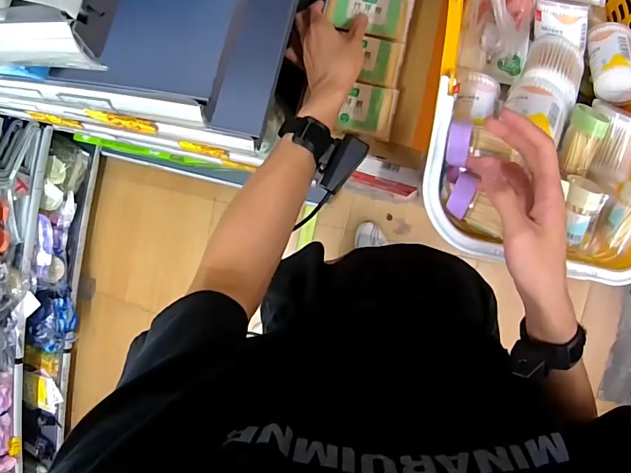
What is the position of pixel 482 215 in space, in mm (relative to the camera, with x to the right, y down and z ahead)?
(169, -20, 438)

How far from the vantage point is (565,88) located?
438 mm

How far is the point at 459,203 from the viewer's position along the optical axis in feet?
1.46

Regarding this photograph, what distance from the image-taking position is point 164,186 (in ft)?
5.56

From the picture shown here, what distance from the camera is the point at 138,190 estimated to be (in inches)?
67.26

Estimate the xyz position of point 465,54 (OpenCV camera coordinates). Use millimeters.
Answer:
(198, -232, 533)

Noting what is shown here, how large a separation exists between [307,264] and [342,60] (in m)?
0.30

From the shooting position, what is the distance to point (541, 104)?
426mm

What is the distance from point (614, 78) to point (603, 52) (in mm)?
34

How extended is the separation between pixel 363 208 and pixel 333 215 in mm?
119

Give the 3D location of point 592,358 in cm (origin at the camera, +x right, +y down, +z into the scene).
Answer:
(116.3, 51.7, 159.2)

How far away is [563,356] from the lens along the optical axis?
1.193 ft

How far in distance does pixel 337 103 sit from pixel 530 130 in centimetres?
23.1

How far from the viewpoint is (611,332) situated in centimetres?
156.8

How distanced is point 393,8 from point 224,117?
0.939ft

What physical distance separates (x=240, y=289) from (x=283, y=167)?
0.13 meters

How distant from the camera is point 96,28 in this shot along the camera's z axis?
17.5 cm

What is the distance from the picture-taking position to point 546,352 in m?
0.36
